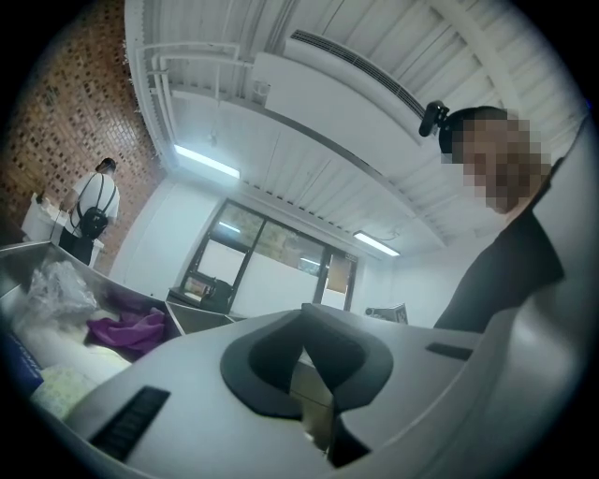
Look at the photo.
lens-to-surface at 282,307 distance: 2.54 m
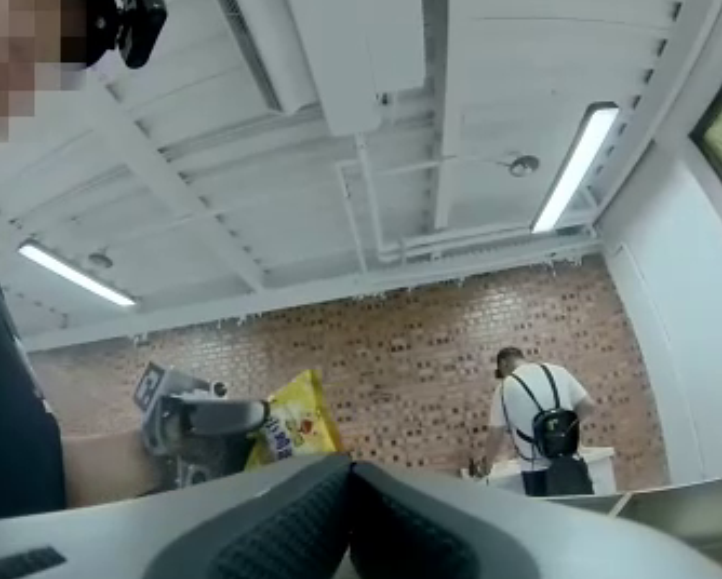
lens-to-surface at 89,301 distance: 3.16 m
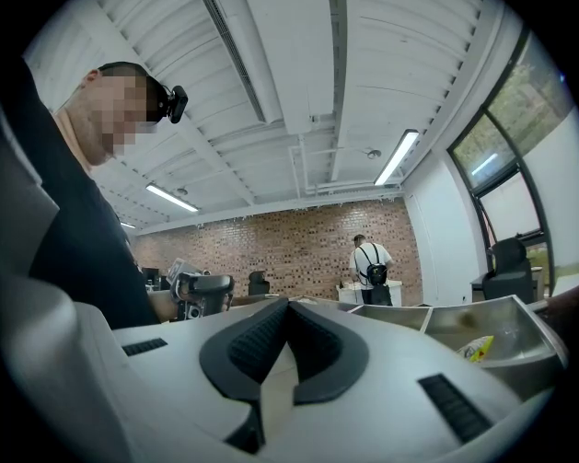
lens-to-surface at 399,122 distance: 1.27 m
